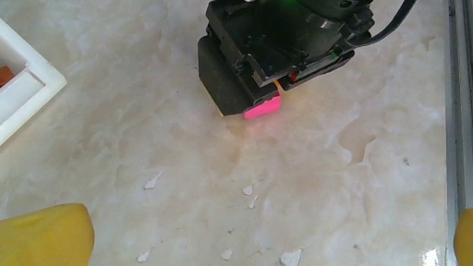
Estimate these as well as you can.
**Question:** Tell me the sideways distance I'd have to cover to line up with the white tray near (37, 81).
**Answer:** left 18.4 centimetres

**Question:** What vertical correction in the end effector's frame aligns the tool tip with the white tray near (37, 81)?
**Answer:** down 4.3 centimetres

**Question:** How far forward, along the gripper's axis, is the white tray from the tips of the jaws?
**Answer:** 18.6 centimetres

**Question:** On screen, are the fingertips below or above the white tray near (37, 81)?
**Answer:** below

